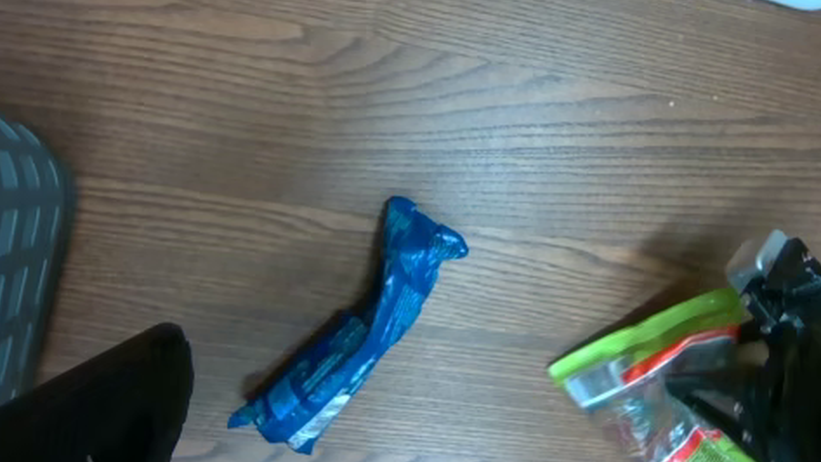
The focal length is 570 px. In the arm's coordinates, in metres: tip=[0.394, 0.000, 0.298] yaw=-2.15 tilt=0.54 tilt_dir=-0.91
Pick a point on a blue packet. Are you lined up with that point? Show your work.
Blue packet: pixel (294, 409)
Where the gripper would land: (396, 229)
Offset right in the picture ~ -0.060 m
Offset up in the picture ~ -0.109 m
Picture right, in the arm's axes = (cos(yaw), sin(yaw)) = (cos(-2.15), sin(-2.15)) = (-0.547, -0.837)
Picture up, in the arm's axes = (-sin(yaw), cos(yaw)) = (0.837, -0.547)
Move = offset right * picture right + offset up * picture up = -0.060 * (-0.547, -0.837) + (-0.109) * (0.837, -0.547) = (-0.058, 0.110) m
Goal = tip + move = (0.394, 0.000) + (-0.058, 0.110) = (0.336, 0.110) m
Length of the move = sqrt((-0.058)**2 + 0.110**2) = 0.124 m
Lined up (within 0.02 m)? 0.124 >= 0.02, so no
